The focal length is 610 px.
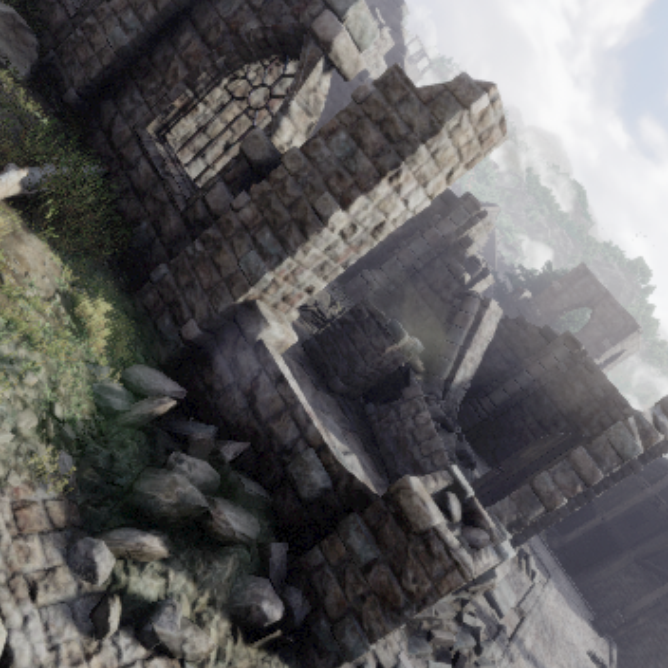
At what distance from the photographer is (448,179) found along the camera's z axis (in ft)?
29.2

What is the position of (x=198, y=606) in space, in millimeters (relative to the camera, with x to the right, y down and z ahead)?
(-1373, 2784, 6163)

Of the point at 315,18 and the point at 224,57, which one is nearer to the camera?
the point at 315,18

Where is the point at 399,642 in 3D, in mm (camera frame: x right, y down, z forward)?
(1083, 5042, 9769)

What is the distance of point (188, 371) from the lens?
908 centimetres

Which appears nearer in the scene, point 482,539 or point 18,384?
point 18,384

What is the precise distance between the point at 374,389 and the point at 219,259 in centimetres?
699

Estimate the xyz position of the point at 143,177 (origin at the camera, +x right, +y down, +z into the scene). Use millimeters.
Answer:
(-3174, -2606, 10305)

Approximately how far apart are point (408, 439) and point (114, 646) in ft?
27.6

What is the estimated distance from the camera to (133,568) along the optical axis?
587cm

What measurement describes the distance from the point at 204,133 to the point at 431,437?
8178mm

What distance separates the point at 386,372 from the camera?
13950mm

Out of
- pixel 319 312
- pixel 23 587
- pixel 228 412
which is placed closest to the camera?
pixel 23 587

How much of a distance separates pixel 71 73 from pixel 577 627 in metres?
23.8

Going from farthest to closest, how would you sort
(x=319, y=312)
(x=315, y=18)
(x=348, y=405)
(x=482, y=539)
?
(x=319, y=312) > (x=348, y=405) > (x=315, y=18) > (x=482, y=539)

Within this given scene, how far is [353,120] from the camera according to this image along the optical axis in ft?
27.7

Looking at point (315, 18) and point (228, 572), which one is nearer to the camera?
point (228, 572)

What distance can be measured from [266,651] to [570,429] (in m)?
20.7

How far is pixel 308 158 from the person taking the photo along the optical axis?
8632 millimetres

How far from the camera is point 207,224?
9.54m

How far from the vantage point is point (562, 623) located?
20623mm

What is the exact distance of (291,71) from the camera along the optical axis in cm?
1317

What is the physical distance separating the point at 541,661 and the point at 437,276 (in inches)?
518
